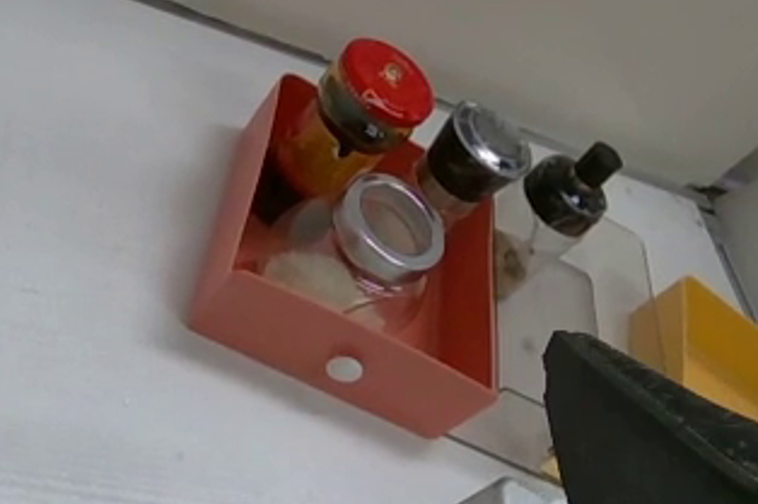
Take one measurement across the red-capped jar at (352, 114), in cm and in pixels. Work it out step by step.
Real size ≈ 14.1 cm
Edge pixels: (257, 210), (409, 58)
Apparent size = √((409 - 257)² + (210 - 58)²) = 215 px
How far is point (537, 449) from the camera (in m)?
0.610
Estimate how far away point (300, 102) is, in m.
0.657
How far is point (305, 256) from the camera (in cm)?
56.4
